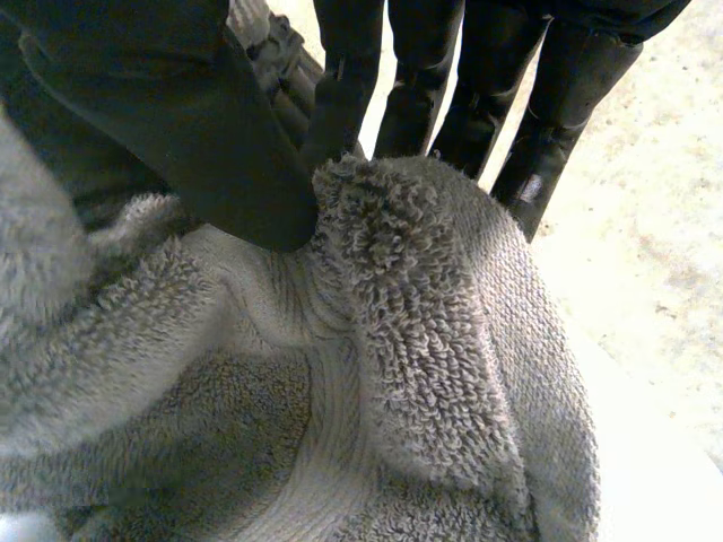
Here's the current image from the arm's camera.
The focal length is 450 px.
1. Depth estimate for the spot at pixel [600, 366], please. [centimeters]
65.6cm.
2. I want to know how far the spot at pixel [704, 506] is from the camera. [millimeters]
532mm.
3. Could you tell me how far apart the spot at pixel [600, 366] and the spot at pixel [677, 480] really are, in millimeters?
166mm.
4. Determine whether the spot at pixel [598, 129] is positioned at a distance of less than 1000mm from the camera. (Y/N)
Y.
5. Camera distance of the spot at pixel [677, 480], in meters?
0.537m.
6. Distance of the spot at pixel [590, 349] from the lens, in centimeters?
68.0cm.
